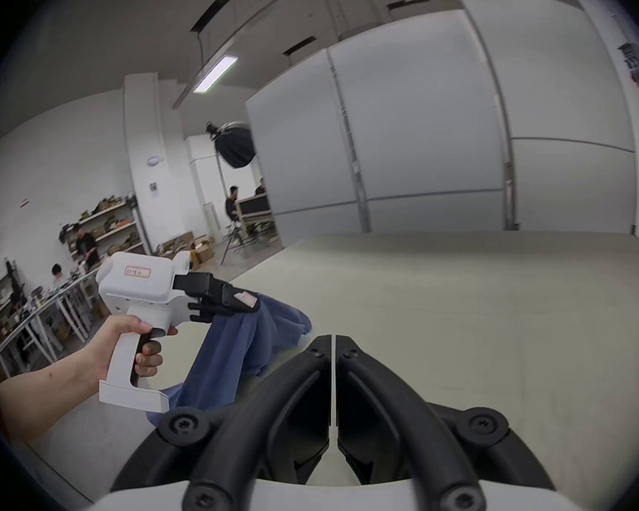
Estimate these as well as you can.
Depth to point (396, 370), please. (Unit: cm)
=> 34.7 cm or so.
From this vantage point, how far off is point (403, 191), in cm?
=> Estimated at 129.2 cm.
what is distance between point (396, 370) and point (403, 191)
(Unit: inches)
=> roughly 47.8 in
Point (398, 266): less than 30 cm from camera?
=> no
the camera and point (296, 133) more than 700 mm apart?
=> yes
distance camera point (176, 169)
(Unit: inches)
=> Approximately 184.9 in.
